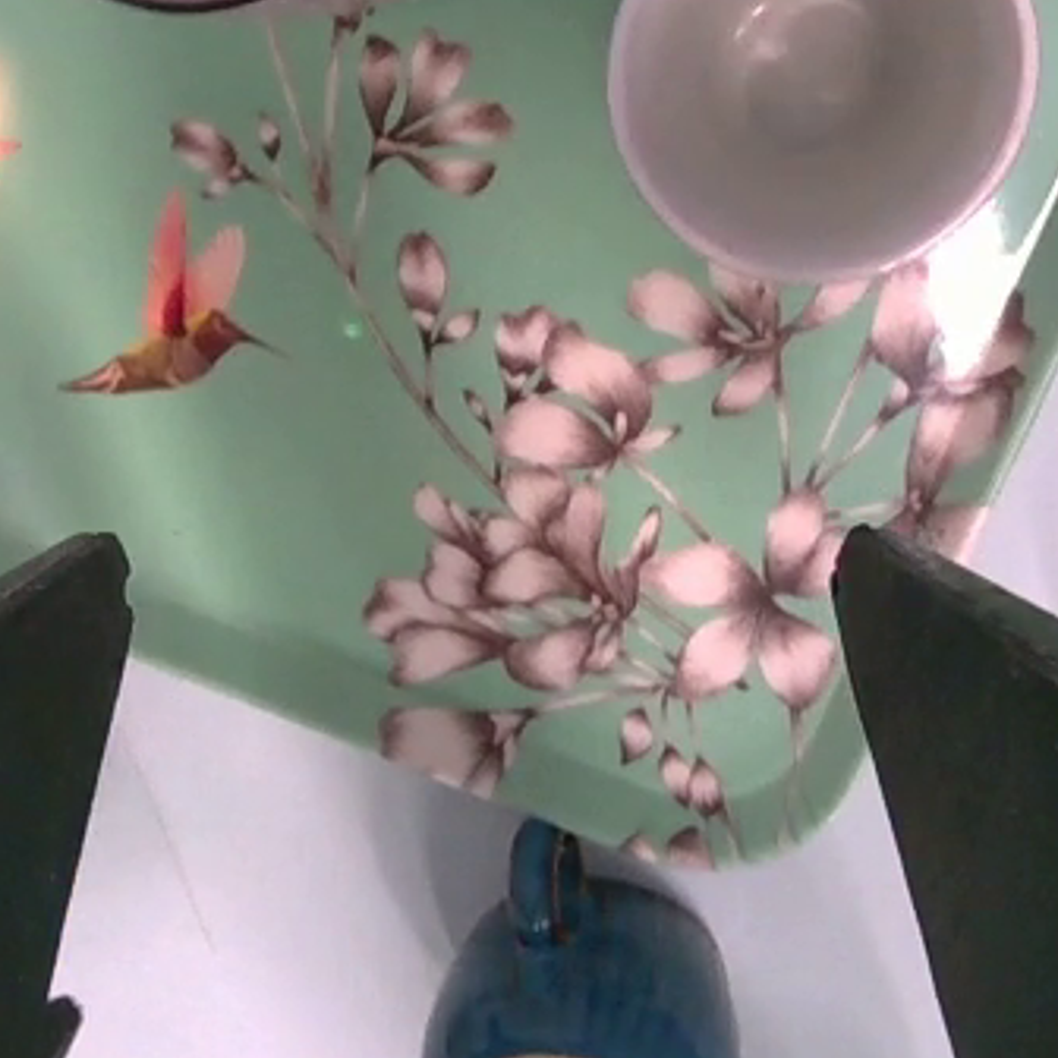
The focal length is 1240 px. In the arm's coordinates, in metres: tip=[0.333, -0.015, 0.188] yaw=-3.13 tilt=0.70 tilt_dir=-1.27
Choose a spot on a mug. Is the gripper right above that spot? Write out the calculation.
Mug: pixel (584, 1043)
Spot straight below the gripper: (643, 336)
Gap right in the image ≈ -0.005 m
Gap up in the image ≈ -0.171 m
Image right, in the arm's axes = (cos(yaw), sin(yaw)) = (cos(-3.13), sin(-3.13)) = (-1.000, -0.012)
Image up, in the arm's axes = (-sin(yaw), cos(yaw)) = (0.012, -1.000)
Move = gap right × image right + gap up × image up = -0.005 × (-1.000, -0.012) + (-0.171) × (0.012, -1.000) = (0.003, 0.171) m
Target = tip + move = (0.333, -0.015) + (0.003, 0.171) = (0.336, 0.156) m
Length of the move = √(0.003² + 0.171²) = 0.171 m
Lined up (within 0.02 m)? 0.171 ≥ 0.02, so no
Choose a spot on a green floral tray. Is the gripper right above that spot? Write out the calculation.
Green floral tray: pixel (508, 517)
Spot straight below the gripper: (643, 336)
Gap right in the image ≈ -0.036 m
Gap up in the image ≈ -0.051 m
Image right, in the arm's axes = (cos(yaw), sin(yaw)) = (cos(-3.13), sin(-3.13)) = (-1.000, -0.012)
Image up, in the arm's axes = (-sin(yaw), cos(yaw)) = (0.012, -1.000)
Move = gap right × image right + gap up × image up = -0.036 × (-1.000, -0.012) + (-0.051) × (0.012, -1.000) = (0.035, 0.051) m
Target = tip + move = (0.333, -0.015) + (0.035, 0.051) = (0.368, 0.036) m
Length of the move = √(0.035² + 0.051²) = 0.062 m
Lined up (within 0.02 m)? 0.062 ≥ 0.02, so no
